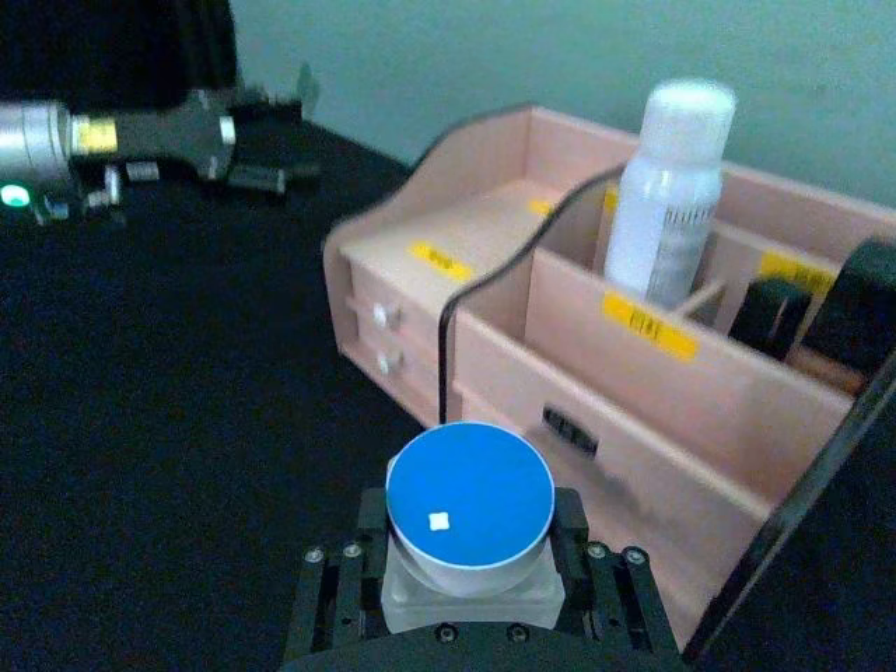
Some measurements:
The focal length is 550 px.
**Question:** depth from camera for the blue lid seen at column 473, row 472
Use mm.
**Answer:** 152 millimetres.

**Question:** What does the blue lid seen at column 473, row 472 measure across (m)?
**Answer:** 0.04 metres.

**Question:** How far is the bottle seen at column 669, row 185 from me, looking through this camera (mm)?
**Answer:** 238 millimetres.

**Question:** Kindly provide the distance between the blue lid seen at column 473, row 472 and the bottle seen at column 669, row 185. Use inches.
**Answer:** 6 inches.

